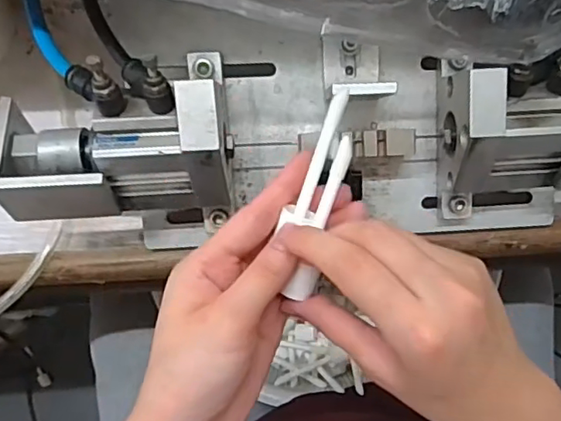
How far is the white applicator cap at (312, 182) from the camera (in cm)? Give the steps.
Opposite edges: (341, 87), (286, 299)
Real size ≈ 10.5 cm
Size in pixels = sqrt((341 - 286)^2 + (299 - 87)^2) = 219 px
Focal length ≈ 560 px
Distance from the camera = focal length * real size / size in pixels = 560 * 10.5 / 219 = 26.8 cm
